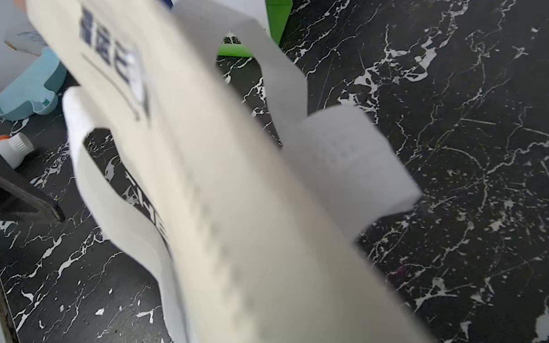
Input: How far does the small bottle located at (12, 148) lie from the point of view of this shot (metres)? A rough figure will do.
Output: The camera is 0.38 metres from the small bottle located at (12, 148).
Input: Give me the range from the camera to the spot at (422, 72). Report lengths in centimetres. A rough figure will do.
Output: The spot at (422, 72) sits about 36 centimetres away.
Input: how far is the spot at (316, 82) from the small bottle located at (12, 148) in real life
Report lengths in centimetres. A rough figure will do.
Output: ~42 centimetres
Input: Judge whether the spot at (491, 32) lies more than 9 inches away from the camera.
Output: yes
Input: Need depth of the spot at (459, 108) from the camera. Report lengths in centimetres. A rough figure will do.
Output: It's roughly 33 centimetres from the lens.
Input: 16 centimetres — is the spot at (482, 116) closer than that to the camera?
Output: no
